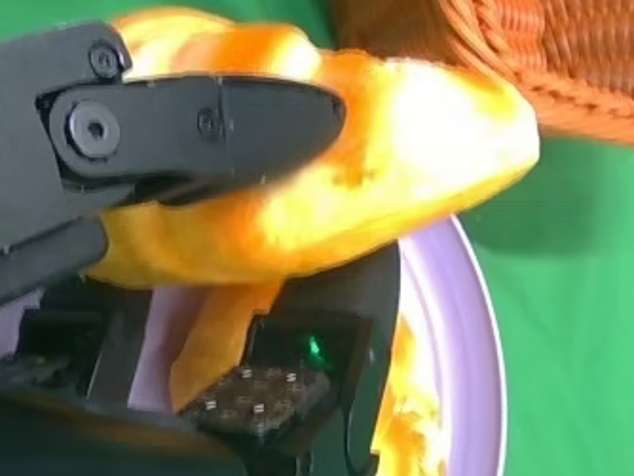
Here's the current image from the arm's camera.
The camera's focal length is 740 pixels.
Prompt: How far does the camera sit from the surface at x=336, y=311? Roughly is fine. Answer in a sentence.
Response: Measured from the camera, the surface at x=336, y=311 is 16 centimeters away.

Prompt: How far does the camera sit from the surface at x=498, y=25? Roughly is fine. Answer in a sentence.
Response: Measured from the camera, the surface at x=498, y=25 is 22 centimeters away.

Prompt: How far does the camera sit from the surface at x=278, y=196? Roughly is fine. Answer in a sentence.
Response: Measured from the camera, the surface at x=278, y=196 is 15 centimeters away.

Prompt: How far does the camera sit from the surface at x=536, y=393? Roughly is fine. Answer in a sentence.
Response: Measured from the camera, the surface at x=536, y=393 is 32 centimeters away.

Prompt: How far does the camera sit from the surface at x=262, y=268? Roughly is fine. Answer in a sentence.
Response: Measured from the camera, the surface at x=262, y=268 is 15 centimeters away.

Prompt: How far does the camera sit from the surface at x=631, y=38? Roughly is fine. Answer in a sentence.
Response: Measured from the camera, the surface at x=631, y=38 is 34 centimeters away.

